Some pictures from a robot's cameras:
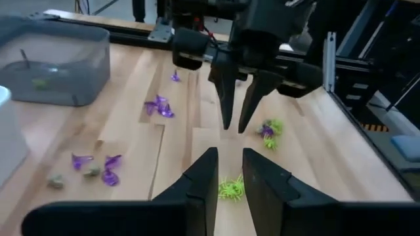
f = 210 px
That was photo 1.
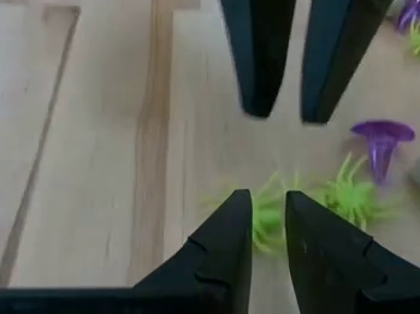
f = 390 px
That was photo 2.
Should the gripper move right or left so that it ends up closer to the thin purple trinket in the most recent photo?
right

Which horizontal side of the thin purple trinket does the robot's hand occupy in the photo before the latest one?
right

